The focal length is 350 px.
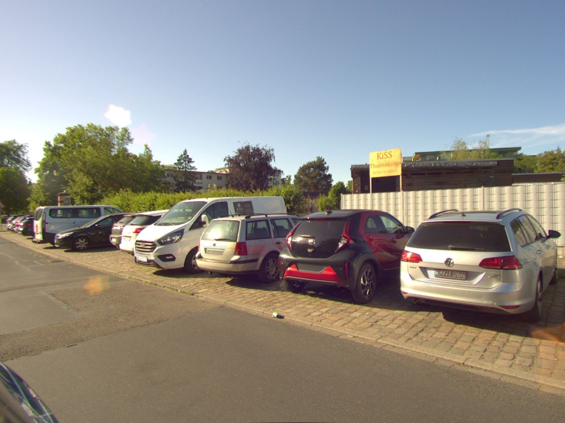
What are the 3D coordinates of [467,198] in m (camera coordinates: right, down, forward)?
(5.61, -0.38, 10.50)

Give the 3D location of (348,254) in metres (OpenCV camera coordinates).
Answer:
(1.04, 0.66, 5.53)

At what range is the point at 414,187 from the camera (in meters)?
13.3

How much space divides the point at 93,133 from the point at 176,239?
29532 mm

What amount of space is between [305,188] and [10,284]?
6810 centimetres

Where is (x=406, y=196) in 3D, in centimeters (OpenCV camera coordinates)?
(424, -49, 1183)

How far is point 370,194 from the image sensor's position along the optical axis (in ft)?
44.9

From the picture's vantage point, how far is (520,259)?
4.09 metres

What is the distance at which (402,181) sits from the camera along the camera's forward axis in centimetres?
1346

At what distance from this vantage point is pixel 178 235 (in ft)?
29.2

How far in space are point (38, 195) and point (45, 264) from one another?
216ft

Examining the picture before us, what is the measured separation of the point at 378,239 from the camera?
6.19 m

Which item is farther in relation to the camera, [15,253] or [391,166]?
[15,253]

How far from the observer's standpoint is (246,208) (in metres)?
10.6

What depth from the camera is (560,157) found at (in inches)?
2185

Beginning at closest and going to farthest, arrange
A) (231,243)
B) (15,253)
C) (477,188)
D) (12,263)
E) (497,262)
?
(497,262) < (231,243) < (477,188) < (12,263) < (15,253)

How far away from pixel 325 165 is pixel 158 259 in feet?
233

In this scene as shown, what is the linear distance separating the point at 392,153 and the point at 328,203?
16671mm

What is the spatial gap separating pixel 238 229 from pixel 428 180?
8.37 m

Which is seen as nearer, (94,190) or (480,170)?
(480,170)

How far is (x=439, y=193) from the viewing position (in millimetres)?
11054

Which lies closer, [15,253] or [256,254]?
[256,254]

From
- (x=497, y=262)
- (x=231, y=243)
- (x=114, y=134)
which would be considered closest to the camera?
(x=497, y=262)
